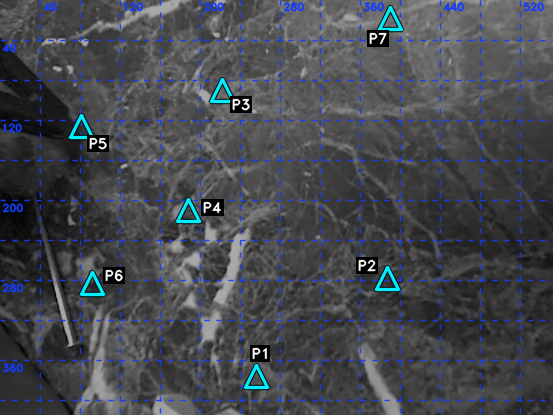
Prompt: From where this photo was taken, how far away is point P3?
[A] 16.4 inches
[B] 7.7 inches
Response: [B]

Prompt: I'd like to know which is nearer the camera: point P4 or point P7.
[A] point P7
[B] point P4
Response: [A]

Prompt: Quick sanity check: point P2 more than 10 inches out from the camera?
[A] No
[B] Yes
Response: [A]

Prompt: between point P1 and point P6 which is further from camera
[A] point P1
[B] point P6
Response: [B]

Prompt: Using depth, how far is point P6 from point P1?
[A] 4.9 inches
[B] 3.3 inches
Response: [B]

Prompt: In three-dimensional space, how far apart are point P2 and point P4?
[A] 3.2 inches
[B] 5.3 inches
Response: [A]

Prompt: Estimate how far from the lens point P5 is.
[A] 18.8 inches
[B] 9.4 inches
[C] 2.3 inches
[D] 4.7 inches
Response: [B]

